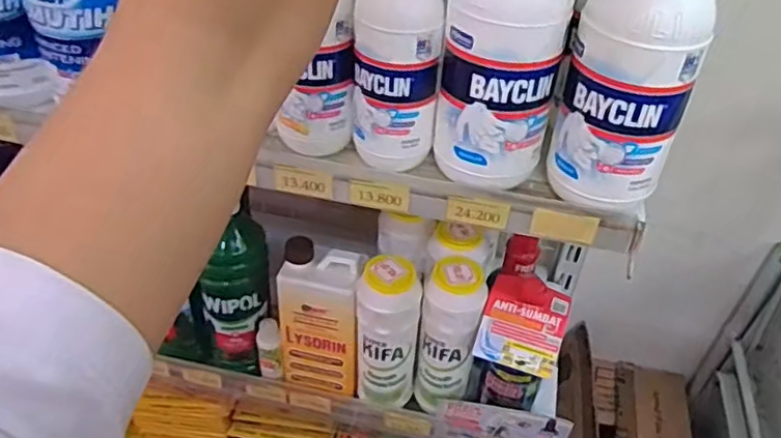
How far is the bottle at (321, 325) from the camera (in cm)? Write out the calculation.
Edges: (309, 238), (298, 385)
True span ≈ 17.2 cm
Span in the image = √((309 - 298)² + (385 - 238)²) = 147 px
Focal length ≈ 630 px
Depth = focal length × true span / span in the image = 630 × 17.2 / 147 = 73.7 cm
